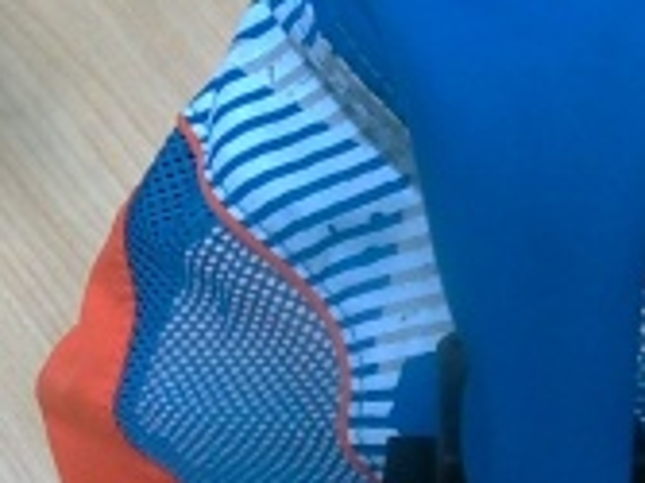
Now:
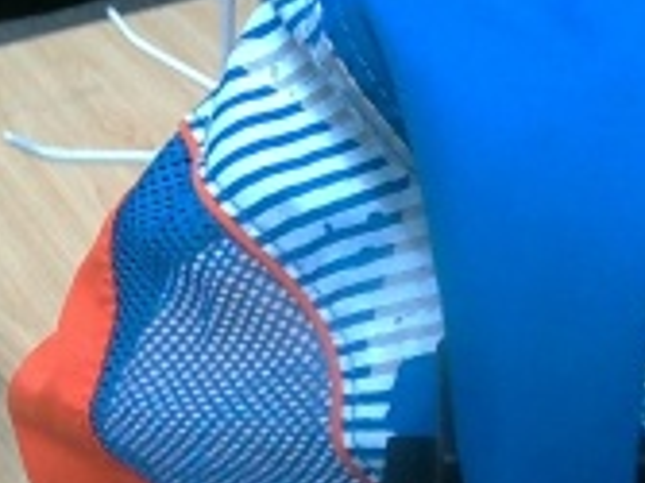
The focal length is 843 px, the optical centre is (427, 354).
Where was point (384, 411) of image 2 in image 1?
moved
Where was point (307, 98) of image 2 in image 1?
moved
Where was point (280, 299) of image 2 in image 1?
moved
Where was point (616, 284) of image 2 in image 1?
moved
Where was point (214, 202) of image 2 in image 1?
moved
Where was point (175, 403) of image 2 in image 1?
moved
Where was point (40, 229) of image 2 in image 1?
out of view
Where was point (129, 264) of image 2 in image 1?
moved
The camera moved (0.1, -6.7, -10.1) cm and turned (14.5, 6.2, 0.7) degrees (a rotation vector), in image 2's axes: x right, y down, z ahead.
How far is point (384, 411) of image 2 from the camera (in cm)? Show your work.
Same point in image 1: it moved, so can't triangulate
Estimated depth ≈ 10.6 cm
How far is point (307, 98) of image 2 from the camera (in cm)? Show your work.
Same point in image 1: it moved, so can't triangulate
Estimated depth ≈ 11.6 cm
